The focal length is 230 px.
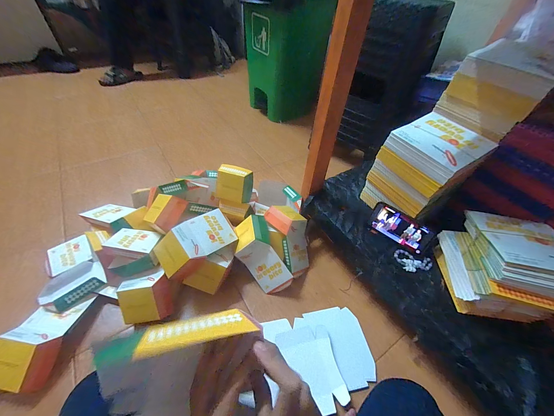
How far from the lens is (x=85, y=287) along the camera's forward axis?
602mm

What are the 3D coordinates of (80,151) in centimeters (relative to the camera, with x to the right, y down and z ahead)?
(-89.7, -25.9, 106.7)

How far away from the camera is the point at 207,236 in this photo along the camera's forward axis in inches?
24.29

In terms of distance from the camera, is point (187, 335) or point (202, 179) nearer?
point (187, 335)

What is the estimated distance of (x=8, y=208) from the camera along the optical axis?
33.29 inches

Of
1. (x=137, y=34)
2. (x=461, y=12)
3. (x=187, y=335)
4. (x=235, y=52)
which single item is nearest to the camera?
(x=187, y=335)

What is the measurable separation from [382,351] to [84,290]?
30.95 inches

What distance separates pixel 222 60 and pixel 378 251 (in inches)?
79.06

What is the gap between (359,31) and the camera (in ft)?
1.483

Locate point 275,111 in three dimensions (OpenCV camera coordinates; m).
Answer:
(-0.009, -0.566, 1.371)

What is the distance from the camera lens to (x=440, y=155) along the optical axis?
1.741 feet

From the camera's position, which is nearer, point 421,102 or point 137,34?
point 421,102

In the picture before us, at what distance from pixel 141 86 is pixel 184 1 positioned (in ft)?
2.269

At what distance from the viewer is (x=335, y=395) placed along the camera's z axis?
20.54 inches

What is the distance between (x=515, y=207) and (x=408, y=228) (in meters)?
0.255

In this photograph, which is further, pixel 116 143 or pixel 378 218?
pixel 116 143

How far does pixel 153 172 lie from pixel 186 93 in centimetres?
96.0

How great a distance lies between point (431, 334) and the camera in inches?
20.37

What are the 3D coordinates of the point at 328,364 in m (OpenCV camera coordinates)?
(0.124, 0.376, 0.563)

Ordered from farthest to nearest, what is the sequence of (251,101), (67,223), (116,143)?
(251,101) → (116,143) → (67,223)

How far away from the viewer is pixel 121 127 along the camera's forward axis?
1254mm

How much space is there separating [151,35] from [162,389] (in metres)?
2.185

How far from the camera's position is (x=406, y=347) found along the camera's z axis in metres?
0.587
